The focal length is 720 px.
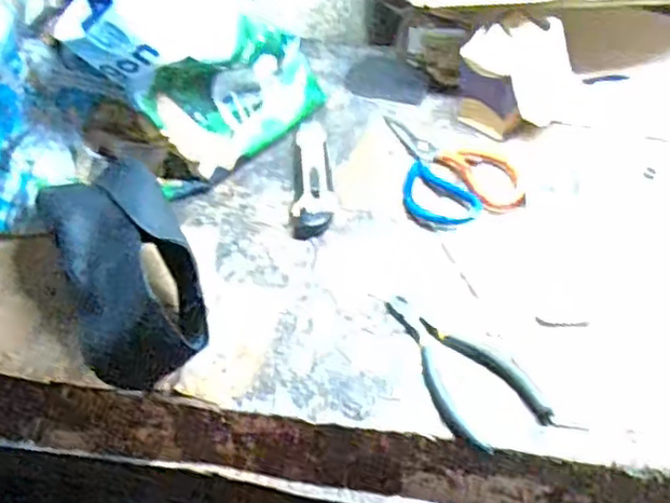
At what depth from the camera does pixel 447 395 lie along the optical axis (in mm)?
518

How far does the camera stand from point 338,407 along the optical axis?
0.529 m

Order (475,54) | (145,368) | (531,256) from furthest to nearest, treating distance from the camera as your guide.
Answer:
(475,54) → (531,256) → (145,368)

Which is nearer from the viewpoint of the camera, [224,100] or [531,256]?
[531,256]

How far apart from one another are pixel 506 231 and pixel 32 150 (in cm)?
43.3

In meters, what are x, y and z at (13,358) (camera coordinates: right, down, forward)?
(-0.261, 0.087, 0.589)

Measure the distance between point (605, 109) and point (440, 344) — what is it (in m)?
0.341

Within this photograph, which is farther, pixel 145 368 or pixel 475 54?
pixel 475 54

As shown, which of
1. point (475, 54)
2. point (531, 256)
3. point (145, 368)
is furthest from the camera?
point (475, 54)

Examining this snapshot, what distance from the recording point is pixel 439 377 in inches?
20.87

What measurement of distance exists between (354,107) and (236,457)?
1.319 ft

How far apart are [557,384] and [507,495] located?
8.7 centimetres

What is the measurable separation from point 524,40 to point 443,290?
26.6 cm

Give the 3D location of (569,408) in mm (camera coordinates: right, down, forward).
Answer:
(166, 111, 512)

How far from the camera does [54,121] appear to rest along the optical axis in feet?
2.212

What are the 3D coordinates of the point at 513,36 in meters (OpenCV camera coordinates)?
(0.169, -0.205, 0.688)

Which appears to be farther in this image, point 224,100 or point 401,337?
point 224,100

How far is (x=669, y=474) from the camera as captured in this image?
0.474 metres

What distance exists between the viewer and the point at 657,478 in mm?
476

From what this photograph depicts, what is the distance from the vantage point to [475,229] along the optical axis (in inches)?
25.12

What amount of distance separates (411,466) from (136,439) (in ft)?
0.725

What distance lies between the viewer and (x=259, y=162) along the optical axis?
724mm

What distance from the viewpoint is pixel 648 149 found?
687mm
